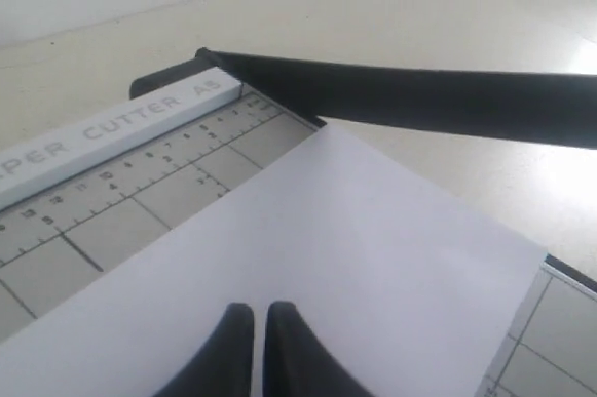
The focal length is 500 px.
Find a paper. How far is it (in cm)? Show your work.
Location: (408, 282)
Edge pixels: (31, 326), (538, 265)
Apparent size = sqrt((538 - 31)^2 + (326 - 265)^2) = 511 px
True size ≈ 17.4 cm
Depth = focal length * true size / apparent size = 500 * 17.4 / 511 = 17.0 cm
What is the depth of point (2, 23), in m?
0.296
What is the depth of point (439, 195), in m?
0.212
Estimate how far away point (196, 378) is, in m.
0.080
